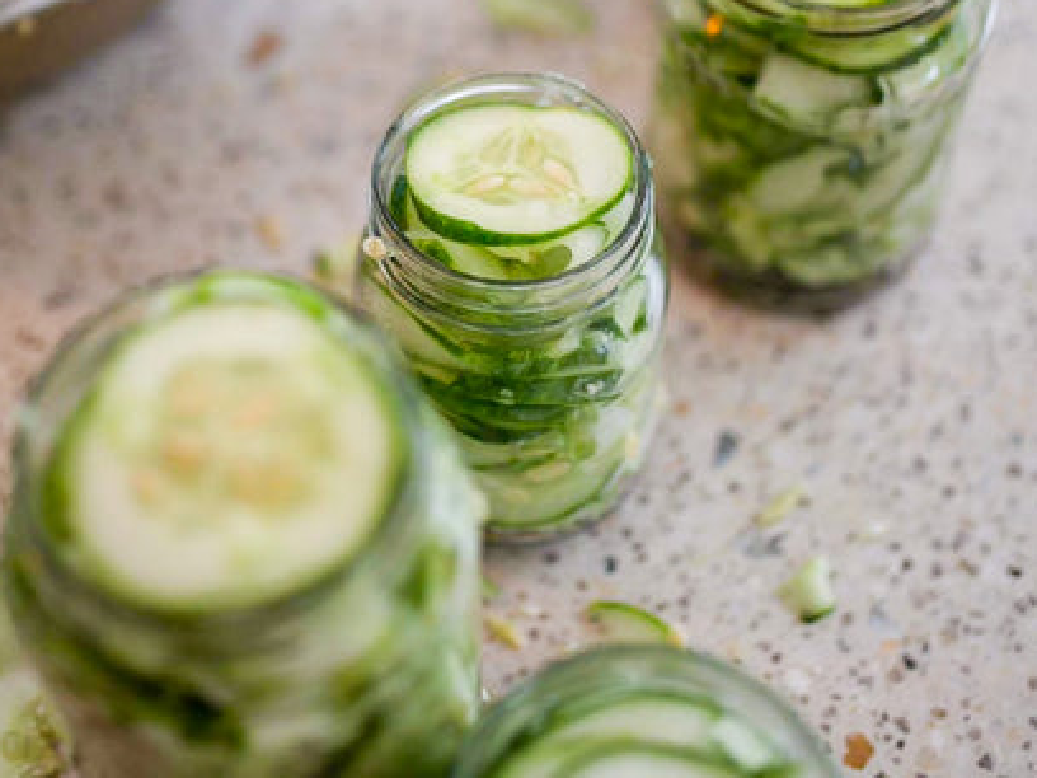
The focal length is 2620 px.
- Looking at the picture, what's the actual width of the sliced cucumber at pixel (224,456)? In cm, please.
- 5.5 centimeters
